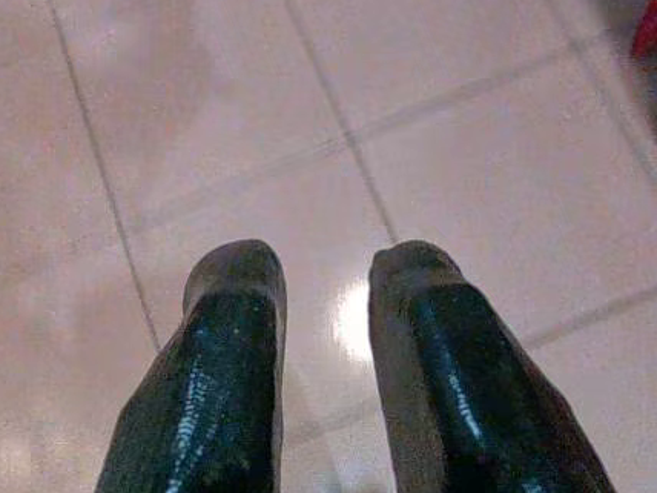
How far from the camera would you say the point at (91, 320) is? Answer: 712 mm
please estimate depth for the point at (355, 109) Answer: 753 mm
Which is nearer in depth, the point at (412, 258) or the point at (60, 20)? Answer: the point at (412, 258)
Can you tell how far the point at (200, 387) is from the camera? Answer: 61 mm
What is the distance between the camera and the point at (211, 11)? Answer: 805 mm
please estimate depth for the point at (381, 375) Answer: 89 mm
